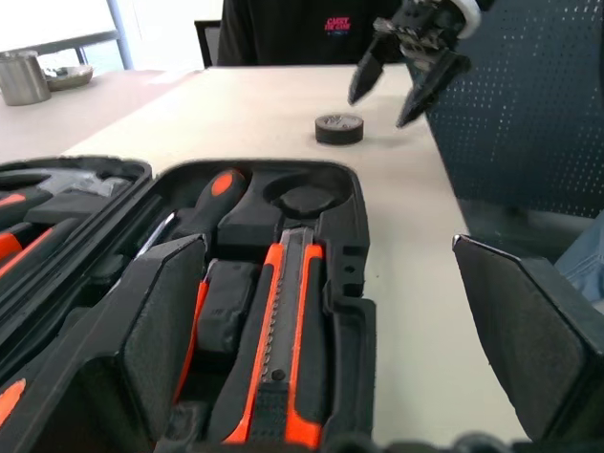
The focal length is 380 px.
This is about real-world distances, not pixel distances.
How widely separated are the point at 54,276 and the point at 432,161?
0.948ft

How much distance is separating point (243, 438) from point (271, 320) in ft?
0.160

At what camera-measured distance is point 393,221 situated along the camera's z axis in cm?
25.3

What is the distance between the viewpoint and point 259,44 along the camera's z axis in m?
0.881

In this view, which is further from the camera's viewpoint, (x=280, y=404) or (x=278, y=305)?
(x=278, y=305)

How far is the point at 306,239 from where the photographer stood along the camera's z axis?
0.206 m

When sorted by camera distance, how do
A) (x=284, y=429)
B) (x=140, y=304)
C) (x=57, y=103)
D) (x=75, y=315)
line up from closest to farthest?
(x=140, y=304), (x=284, y=429), (x=75, y=315), (x=57, y=103)

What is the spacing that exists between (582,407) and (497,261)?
1.21 inches

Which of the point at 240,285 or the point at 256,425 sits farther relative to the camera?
the point at 240,285

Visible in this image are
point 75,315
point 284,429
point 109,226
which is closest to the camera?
point 284,429

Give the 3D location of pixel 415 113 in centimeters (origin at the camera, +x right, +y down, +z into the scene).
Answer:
(10.5, -10.5, 34.9)

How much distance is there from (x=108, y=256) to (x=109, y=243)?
1.1cm

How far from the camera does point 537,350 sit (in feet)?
0.223

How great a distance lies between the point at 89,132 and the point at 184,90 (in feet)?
0.673

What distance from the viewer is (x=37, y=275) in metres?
0.171

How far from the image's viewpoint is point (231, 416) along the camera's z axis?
0.417 ft

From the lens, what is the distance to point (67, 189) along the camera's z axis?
25.9 centimetres

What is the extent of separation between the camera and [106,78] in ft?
2.341

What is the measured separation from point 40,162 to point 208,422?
261 mm

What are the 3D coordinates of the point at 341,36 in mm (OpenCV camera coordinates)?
(86, -413, 819)

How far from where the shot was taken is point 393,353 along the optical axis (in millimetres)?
163

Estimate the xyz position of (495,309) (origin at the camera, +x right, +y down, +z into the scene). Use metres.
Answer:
(0.042, 0.018, 0.082)
